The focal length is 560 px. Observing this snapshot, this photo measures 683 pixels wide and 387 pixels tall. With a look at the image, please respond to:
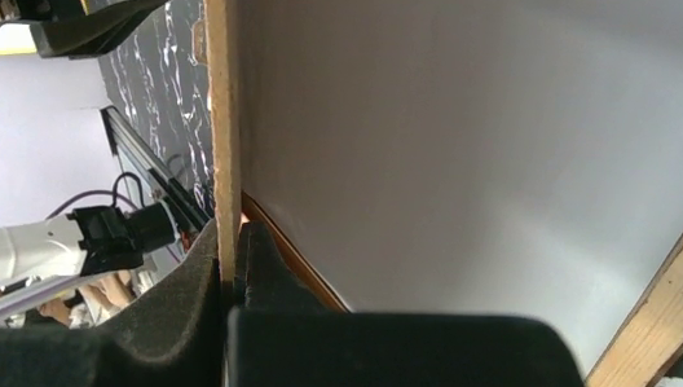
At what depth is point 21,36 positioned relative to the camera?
2.364 ft

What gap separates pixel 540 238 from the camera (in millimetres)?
246

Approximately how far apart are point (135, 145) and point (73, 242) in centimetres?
24.2

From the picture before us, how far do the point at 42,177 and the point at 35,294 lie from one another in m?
0.22

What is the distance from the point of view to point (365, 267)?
375mm

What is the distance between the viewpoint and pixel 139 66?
0.66 metres

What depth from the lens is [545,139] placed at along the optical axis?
0.735ft

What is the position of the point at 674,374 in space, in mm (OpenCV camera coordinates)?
(118, 65, 221)

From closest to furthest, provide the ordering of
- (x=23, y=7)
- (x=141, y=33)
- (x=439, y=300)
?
(x=439, y=300) < (x=23, y=7) < (x=141, y=33)

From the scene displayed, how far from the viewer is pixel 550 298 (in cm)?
25.3

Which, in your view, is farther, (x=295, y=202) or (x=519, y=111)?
(x=295, y=202)

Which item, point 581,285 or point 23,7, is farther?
point 23,7

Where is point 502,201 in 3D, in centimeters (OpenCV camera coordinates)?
(6.8, 0.3, 25.5)

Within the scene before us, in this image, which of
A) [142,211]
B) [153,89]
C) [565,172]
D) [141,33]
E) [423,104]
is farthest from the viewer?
[142,211]

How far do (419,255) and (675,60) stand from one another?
171 millimetres

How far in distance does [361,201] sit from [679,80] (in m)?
0.20

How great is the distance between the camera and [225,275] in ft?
0.34

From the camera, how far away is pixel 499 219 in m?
0.26

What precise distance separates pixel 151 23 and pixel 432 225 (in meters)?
0.40

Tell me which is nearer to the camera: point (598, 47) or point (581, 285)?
point (598, 47)

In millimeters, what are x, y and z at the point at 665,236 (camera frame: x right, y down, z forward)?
(106, 14, 201)

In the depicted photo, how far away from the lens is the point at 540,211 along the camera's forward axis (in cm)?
24.0

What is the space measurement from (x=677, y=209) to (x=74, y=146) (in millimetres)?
959
